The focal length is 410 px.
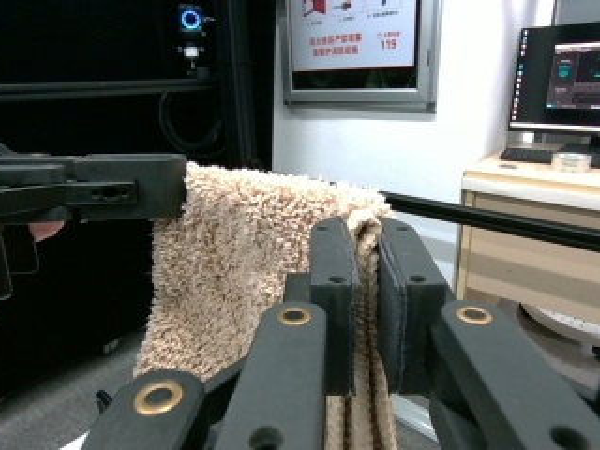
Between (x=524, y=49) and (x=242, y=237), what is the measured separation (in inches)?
62.63

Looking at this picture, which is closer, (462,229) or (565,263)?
(565,263)

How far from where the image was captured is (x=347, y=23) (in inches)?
52.48

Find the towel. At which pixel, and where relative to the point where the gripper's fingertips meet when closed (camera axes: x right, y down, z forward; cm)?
(237,263), offset (-4.0, 0.9, 5.4)

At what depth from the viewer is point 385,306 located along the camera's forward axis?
0.09 m

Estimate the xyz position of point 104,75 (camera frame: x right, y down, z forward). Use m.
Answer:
(-0.572, -0.437, 1.222)

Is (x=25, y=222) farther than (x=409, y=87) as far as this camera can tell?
No

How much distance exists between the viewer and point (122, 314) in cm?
165.9

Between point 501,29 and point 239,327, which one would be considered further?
point 501,29

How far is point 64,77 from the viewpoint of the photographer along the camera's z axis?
1149mm

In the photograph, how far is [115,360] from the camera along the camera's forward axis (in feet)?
5.48

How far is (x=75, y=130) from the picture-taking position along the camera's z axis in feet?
3.99

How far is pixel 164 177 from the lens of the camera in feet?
0.54

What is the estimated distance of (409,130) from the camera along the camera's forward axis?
1306 mm

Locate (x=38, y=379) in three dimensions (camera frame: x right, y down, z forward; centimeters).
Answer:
(-91.8, 54.5, 148.0)

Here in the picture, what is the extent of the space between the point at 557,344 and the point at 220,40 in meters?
1.66

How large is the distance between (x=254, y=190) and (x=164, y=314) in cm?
7.1

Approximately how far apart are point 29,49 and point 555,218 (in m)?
1.47
